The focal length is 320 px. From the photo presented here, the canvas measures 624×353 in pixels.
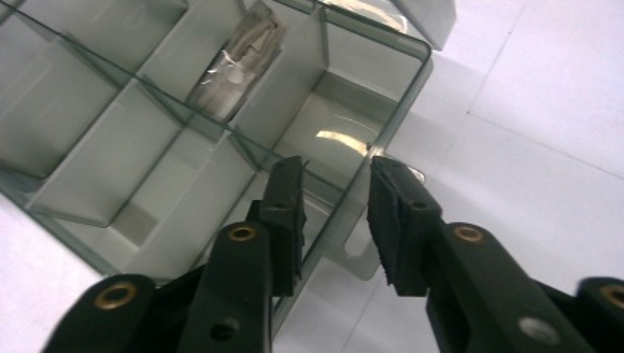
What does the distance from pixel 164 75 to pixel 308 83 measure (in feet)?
0.212

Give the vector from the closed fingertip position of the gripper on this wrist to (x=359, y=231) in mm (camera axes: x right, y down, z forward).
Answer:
(12, 18, 27)

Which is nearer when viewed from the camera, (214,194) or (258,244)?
(258,244)

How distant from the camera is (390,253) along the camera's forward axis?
0.266 feet

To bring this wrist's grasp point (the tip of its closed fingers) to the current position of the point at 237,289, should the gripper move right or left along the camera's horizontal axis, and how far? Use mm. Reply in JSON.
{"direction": "left", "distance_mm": 21}

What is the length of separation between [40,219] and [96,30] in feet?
0.305

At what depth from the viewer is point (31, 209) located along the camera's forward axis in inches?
4.54

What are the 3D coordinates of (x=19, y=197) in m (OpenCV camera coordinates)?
(-0.111, 0.008, 0.121)

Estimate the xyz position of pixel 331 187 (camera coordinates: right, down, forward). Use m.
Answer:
(0.006, 0.003, 0.092)

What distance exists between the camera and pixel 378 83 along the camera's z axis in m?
0.157

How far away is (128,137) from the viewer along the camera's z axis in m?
0.138

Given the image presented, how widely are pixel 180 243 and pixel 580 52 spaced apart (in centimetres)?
20.2

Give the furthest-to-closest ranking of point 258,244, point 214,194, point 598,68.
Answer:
point 598,68 → point 214,194 → point 258,244

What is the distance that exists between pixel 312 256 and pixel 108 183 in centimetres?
10.2

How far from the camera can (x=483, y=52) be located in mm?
159

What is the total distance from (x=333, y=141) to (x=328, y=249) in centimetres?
6.8

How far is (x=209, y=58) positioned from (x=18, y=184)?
0.105 m

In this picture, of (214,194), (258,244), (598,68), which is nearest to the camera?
(258,244)

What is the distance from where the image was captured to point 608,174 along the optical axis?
0.442 ft

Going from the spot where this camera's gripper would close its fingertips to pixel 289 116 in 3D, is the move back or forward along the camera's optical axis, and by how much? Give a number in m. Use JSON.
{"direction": "forward", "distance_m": 0.042}

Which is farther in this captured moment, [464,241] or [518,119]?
[518,119]

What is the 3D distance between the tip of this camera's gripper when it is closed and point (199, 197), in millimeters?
51

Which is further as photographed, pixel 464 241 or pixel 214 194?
pixel 214 194

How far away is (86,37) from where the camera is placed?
0.148 m

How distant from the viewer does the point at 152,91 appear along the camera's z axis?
13.2 centimetres

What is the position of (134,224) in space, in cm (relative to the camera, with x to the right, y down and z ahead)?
(-8.4, 2.3, 15.2)

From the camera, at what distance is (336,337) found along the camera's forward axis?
128 millimetres
